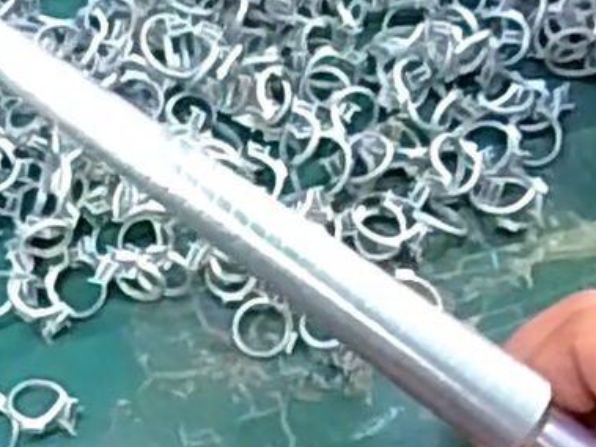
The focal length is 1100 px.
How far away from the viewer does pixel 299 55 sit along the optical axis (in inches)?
14.28

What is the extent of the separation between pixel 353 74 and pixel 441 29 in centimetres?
3.2

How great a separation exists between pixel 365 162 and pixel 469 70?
0.05m

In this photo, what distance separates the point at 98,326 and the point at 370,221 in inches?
3.54

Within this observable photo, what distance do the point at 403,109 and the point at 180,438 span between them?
12.8cm

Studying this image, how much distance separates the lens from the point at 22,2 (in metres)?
0.37

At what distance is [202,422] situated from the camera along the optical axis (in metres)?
0.32

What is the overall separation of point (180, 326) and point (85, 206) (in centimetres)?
4.7

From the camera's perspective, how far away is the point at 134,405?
0.32 m

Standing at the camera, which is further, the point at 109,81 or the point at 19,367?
the point at 109,81

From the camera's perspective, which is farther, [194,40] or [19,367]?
[194,40]

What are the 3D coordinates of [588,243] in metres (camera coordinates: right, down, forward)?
(0.092, 0.006, 0.353)

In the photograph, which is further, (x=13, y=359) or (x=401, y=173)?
(x=401, y=173)

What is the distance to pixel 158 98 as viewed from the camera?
1.164 ft

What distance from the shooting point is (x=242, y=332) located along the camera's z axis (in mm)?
328

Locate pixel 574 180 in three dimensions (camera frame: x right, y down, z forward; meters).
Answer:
(0.089, -0.014, 0.362)

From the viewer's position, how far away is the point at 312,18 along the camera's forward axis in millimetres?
371

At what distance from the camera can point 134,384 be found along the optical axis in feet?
1.04

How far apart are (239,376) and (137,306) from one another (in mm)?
38

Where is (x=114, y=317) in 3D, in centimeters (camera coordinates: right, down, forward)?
(-5.5, 2.8, 32.8)

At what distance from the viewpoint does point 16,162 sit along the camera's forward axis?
1.117 feet
